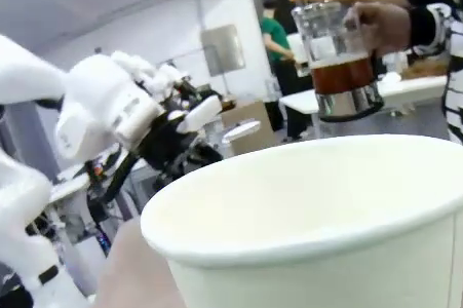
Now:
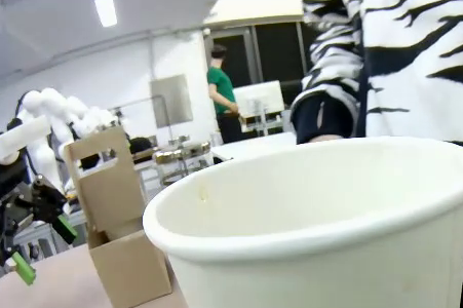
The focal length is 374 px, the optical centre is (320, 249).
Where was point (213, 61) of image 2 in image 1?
[265, 11]
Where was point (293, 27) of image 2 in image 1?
out of view
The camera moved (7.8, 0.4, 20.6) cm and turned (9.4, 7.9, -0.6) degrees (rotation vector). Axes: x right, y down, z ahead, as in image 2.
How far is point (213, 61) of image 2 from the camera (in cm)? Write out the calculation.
In image 1: (265, 11)
Lens distortion: too large to triangulate
Estimated depth: about 378.9 cm
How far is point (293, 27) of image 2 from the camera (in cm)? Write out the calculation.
In image 1: out of view, so can't triangulate
Estimated depth: about 526.8 cm
